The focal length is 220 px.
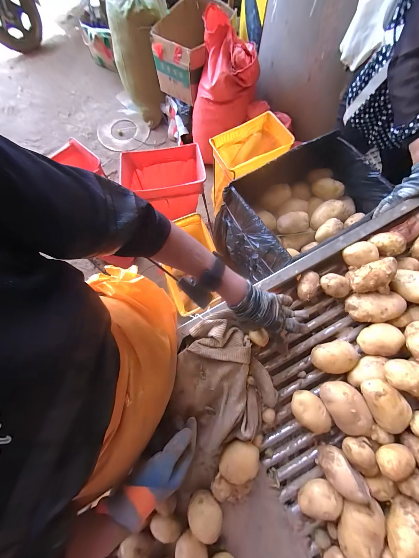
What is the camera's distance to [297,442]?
1.487 feet

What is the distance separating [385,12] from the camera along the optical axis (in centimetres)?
54.0

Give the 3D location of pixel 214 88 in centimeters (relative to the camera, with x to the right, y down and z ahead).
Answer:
(2.6, -98.0, 111.1)

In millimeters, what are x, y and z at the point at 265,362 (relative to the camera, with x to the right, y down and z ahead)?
(128, 193, 498)

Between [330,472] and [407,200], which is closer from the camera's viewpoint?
[330,472]

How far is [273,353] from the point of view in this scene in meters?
0.497

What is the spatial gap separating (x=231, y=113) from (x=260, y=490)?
1539 mm

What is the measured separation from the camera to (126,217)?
0.910 ft

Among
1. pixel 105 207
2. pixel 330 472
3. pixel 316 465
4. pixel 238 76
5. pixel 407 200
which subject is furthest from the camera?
pixel 238 76

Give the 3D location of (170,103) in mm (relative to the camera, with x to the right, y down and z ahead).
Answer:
(-265, -1197, 1478)

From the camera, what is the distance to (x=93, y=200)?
0.239 m

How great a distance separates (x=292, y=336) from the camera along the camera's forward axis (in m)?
0.500

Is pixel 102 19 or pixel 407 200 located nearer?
pixel 407 200

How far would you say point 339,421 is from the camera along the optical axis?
41.2 cm

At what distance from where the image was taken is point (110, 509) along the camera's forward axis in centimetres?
28.8

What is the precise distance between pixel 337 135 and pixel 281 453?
88.6 cm

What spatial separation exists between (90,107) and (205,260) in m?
2.349

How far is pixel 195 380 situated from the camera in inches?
17.13

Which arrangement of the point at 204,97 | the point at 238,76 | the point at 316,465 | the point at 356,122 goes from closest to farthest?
the point at 316,465 < the point at 356,122 < the point at 238,76 < the point at 204,97

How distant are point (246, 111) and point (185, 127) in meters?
0.432

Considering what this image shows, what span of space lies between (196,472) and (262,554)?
0.188 meters

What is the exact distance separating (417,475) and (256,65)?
147.8 centimetres

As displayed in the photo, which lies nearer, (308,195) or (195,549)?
(195,549)
